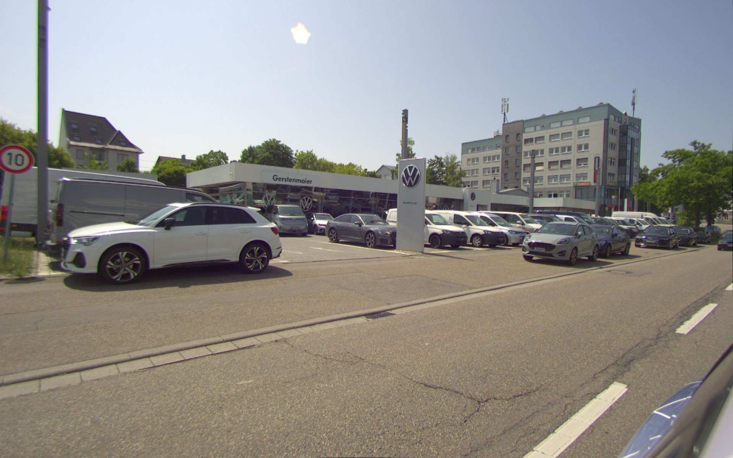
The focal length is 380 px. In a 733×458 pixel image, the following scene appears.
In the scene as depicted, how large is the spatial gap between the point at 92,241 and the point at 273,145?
2838 inches

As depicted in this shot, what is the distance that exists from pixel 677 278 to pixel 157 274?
45.4 ft

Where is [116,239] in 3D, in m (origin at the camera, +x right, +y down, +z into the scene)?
(-4.62, 0.26, 7.13)

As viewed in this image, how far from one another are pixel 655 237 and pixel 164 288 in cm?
2867

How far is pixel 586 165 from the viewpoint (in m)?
77.9

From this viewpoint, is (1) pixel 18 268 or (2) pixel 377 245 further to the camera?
(2) pixel 377 245

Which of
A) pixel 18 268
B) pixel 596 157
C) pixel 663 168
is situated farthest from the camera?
pixel 596 157

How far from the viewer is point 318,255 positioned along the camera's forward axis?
1323 cm

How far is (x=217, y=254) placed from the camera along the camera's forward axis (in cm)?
838

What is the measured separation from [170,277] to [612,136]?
8827 centimetres

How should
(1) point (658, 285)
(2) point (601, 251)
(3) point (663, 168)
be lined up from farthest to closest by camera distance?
(3) point (663, 168) > (2) point (601, 251) > (1) point (658, 285)

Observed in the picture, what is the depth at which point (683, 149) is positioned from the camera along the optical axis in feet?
128

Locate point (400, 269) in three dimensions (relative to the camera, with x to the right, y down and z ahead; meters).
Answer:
(1.08, 1.21, 10.61)

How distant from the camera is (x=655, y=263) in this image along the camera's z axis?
15.1 metres

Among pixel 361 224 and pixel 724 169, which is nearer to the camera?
pixel 361 224

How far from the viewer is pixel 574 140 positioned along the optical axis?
7985cm

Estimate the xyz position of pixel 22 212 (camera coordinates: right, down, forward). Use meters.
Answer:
(-10.73, -0.38, 11.98)

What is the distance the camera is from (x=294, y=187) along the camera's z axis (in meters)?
31.9

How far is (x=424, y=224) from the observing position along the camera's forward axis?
50.0 feet

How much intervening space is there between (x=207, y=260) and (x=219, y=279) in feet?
1.77

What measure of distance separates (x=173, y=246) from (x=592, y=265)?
44.7 ft

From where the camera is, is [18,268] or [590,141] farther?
[590,141]

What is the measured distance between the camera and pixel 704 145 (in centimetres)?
3915
